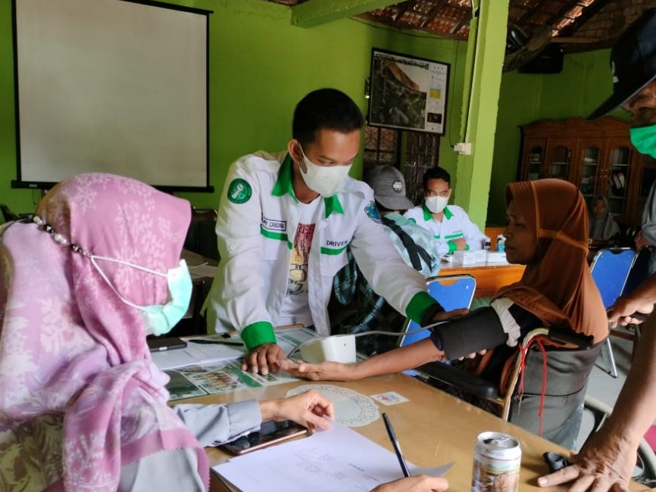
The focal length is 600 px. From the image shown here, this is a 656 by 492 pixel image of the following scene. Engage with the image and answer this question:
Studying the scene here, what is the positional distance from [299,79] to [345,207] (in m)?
5.48

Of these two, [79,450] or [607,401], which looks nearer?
[79,450]

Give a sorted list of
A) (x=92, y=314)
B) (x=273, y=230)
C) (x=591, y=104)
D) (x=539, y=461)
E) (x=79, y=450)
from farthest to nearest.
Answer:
(x=591, y=104)
(x=273, y=230)
(x=539, y=461)
(x=92, y=314)
(x=79, y=450)

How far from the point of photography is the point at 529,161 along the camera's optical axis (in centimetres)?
836

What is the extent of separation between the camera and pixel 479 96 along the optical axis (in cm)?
480

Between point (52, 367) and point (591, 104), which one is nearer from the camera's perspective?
point (52, 367)

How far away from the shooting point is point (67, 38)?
228 inches

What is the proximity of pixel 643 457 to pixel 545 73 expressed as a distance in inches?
309

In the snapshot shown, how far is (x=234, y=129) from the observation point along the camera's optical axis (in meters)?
6.86

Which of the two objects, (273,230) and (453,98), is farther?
(453,98)

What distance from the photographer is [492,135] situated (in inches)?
196

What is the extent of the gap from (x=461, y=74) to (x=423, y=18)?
3.52 ft

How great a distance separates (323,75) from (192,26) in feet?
5.45

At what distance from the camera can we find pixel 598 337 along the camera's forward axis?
153cm

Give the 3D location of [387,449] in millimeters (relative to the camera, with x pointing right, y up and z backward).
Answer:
(112, -382, -1103)

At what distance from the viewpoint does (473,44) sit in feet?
15.8

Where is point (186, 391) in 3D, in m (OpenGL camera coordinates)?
(-0.32, -0.33, -1.37)

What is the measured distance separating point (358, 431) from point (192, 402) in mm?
380

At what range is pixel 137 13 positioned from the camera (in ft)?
20.0

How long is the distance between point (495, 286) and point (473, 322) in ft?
7.62

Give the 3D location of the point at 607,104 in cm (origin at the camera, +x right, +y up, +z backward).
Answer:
(52, 26, -109)

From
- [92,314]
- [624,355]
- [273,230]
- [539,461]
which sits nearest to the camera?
[92,314]

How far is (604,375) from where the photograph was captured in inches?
152
